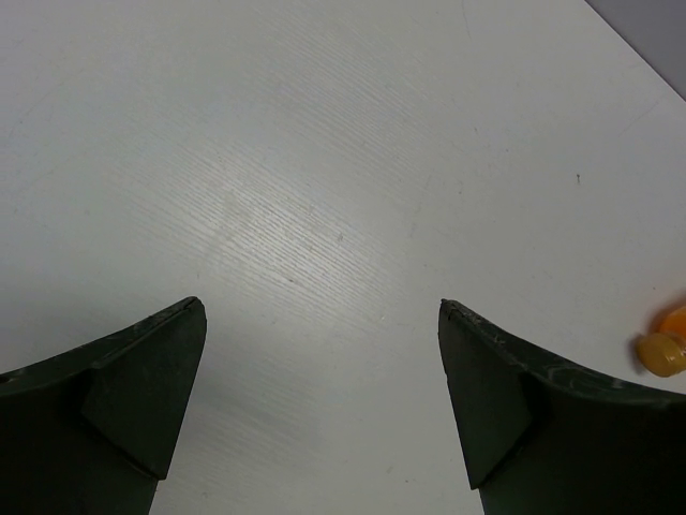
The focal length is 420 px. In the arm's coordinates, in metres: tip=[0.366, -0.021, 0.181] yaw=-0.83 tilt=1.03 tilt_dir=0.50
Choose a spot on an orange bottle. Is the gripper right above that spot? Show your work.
Orange bottle: at (660, 351)
Going straight down, the gripper lands at: (245, 305)
Offset right in the image ≈ 0.391 m
Offset up in the image ≈ -0.046 m
Image right, in the arm's axes = (cos(yaw), sin(yaw)) = (cos(-0.83), sin(-0.83)) = (0.675, -0.738)
Image up, in the arm's axes = (-sin(yaw), cos(yaw)) = (0.738, 0.675)
Move = offset right * image right + offset up * image up = 0.391 * (0.675, -0.738) + (-0.046) * (0.738, 0.675) = (0.230, -0.320) m
New position = tip + move = (0.366, -0.021) + (0.230, -0.320) = (0.596, -0.341) m
Distance to move = sqrt(0.230^2 + (-0.320)^2) = 0.394 m
Lined up (within 0.02 m)? 0.394 >= 0.02, so no
